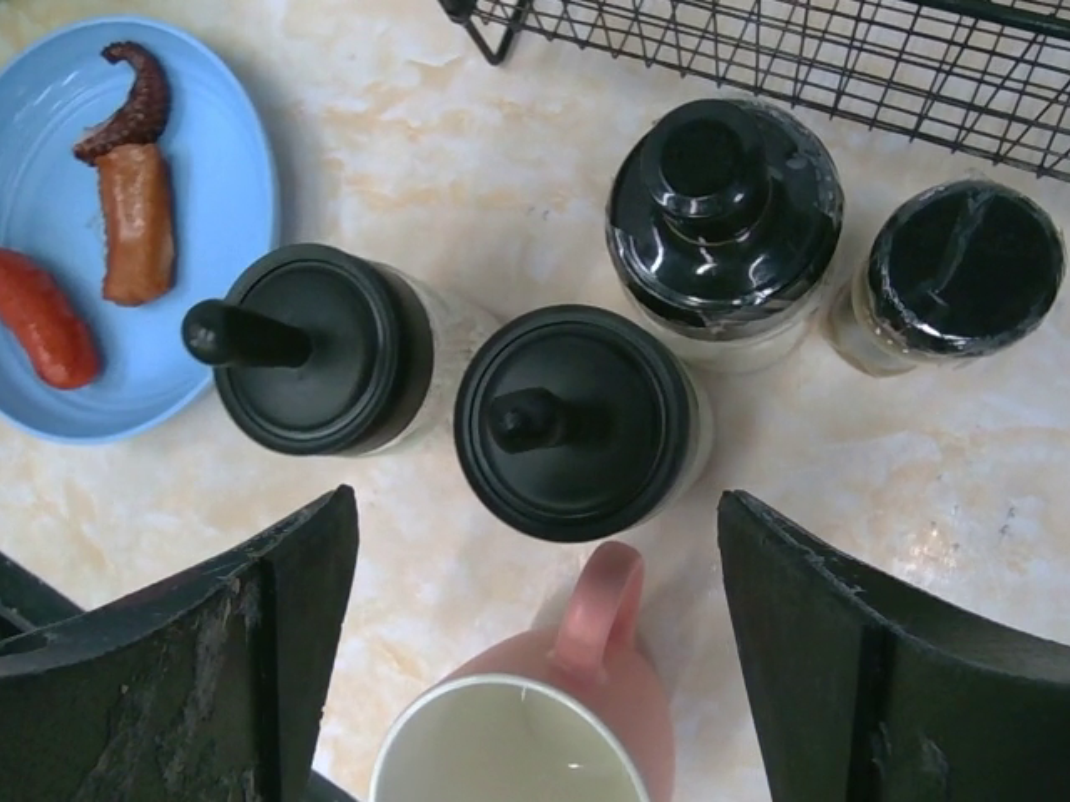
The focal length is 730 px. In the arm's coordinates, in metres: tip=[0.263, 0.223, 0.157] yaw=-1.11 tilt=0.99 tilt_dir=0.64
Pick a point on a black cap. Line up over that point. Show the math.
Black cap: pixel (567, 360)
Where the gripper would land: (572, 500)
Gap right in the image: about -0.001 m
Gap up in the image: about 0.035 m
Image right, in the arm's axes = (cos(yaw), sin(yaw)) = (cos(-1.11), sin(-1.11)) = (0.445, -0.896)
Image up, in the arm's axes = (-sin(yaw), cos(yaw)) = (0.896, 0.445)
Move = gap right * image right + gap up * image up = -0.001 * (0.445, -0.896) + 0.035 * (0.896, 0.445) = (0.031, 0.016) m
Goal = tip + move = (0.263, 0.223) + (0.031, 0.016) = (0.294, 0.239) m
Distance to move = sqrt(0.031^2 + 0.016^2) = 0.035 m
Lined up to begin with (within 0.02 m)? 0.035 >= 0.02, so no
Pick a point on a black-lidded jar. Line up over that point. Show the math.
Black-lidded jar: pixel (724, 196)
Where the gripper would land: (572, 500)
Gap right in the image: about 0.038 m
Gap up in the image: about 0.061 m
Image right, in the arm's axes = (cos(yaw), sin(yaw)) = (cos(-1.11), sin(-1.11)) = (0.445, -0.896)
Image up, in the arm's axes = (-sin(yaw), cos(yaw)) = (0.896, 0.445)
Move = gap right * image right + gap up * image up = 0.038 * (0.445, -0.896) + 0.061 * (0.896, 0.445) = (0.072, -0.007) m
Goal = tip + move = (0.263, 0.223) + (0.072, -0.007) = (0.335, 0.216) m
Distance to move = sqrt(0.072^2 + (-0.007)^2) = 0.072 m
Lined up to begin with (within 0.02 m)? 0.072 >= 0.02, so no
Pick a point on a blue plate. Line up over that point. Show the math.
Blue plate: pixel (15, 196)
Where the gripper would land: (572, 500)
Gap right in the image: about -0.316 m
Gap up in the image: about 0.148 m
Image right, in the arm's axes = (cos(yaw), sin(yaw)) = (cos(-1.11), sin(-1.11)) = (0.445, -0.896)
Image up, in the arm's axes = (-sin(yaw), cos(yaw)) = (0.896, 0.445)
Move = gap right * image right + gap up * image up = -0.316 * (0.445, -0.896) + 0.148 * (0.896, 0.445) = (-0.008, 0.349) m
Goal = tip + move = (0.263, 0.223) + (-0.008, 0.349) = (0.255, 0.572) m
Distance to move = sqrt((-0.008)^2 + 0.349^2) = 0.349 m
Lined up to begin with (within 0.02 m)? 0.349 >= 0.02, so no
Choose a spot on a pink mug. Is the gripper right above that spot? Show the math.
Pink mug: pixel (542, 727)
Where the gripper would land: (572, 500)
Gap right in the image: about -0.031 m
Gap up in the image: about -0.085 m
Image right, in the arm's axes = (cos(yaw), sin(yaw)) = (cos(-1.11), sin(-1.11)) = (0.445, -0.896)
Image up, in the arm's axes = (-sin(yaw), cos(yaw)) = (0.896, 0.445)
Move = gap right * image right + gap up * image up = -0.031 * (0.445, -0.896) + (-0.085) * (0.896, 0.445) = (-0.090, -0.010) m
Goal = tip + move = (0.263, 0.223) + (-0.090, -0.010) = (0.173, 0.213) m
Distance to move = sqrt((-0.090)^2 + (-0.010)^2) = 0.091 m
Lined up (within 0.02 m)? 0.091 >= 0.02, so no
